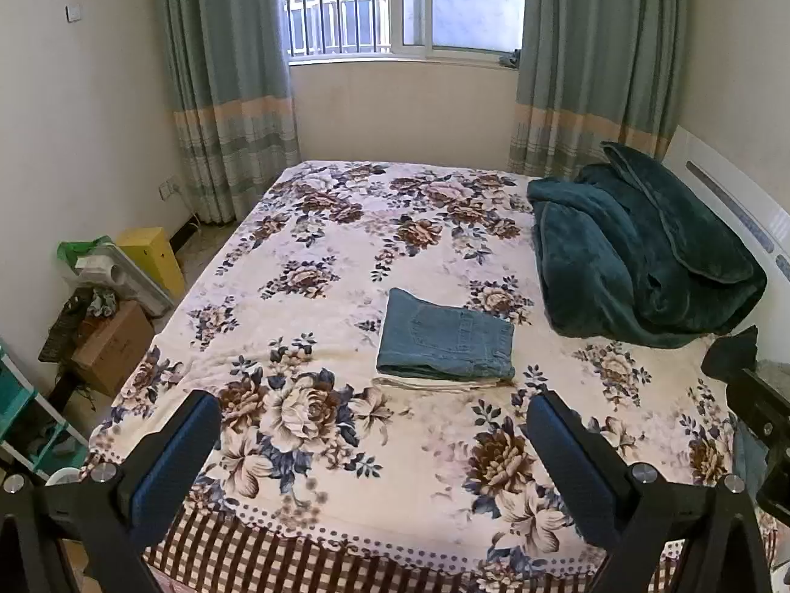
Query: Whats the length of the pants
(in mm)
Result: 312
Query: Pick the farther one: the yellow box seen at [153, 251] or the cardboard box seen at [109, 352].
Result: yellow box
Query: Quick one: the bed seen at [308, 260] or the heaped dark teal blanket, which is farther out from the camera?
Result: bed
